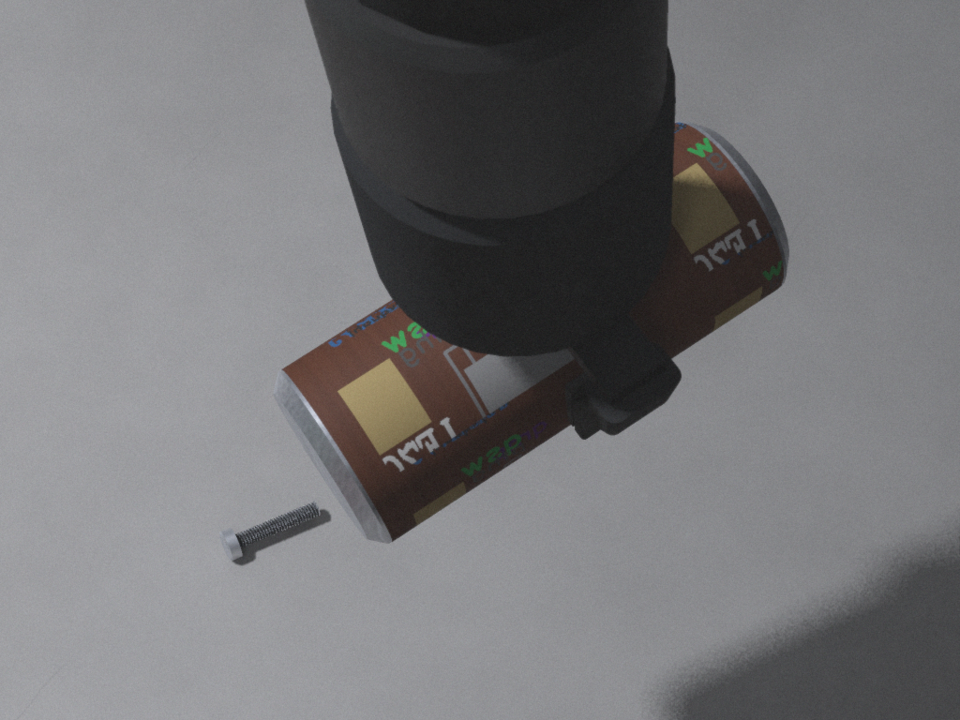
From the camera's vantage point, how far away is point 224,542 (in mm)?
628

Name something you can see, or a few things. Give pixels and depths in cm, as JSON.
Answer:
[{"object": "bolt", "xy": [264, 530], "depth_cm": 63.4}]

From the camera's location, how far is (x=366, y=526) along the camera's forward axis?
1.440 ft

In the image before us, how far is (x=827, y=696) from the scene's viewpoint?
2.026 ft

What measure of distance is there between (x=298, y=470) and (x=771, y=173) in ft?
0.818

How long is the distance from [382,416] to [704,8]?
44.0cm

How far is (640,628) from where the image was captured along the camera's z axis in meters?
0.628

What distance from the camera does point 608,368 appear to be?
15.50 inches

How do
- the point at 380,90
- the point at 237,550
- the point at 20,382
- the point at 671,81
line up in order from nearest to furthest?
the point at 380,90 < the point at 671,81 < the point at 237,550 < the point at 20,382

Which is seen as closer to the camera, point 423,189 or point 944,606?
point 423,189

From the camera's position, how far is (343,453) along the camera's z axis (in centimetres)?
42.7

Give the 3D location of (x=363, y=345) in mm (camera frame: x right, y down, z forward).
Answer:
(-29, -4, 439)

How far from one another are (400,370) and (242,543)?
219 millimetres

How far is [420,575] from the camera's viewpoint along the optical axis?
636 millimetres

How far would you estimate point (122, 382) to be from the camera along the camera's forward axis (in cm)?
67.6

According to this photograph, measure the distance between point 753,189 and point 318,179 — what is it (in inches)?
12.82

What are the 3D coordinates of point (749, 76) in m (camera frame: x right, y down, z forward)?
(0.122, -0.128, 0.788)

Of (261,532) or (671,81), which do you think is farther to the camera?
(261,532)
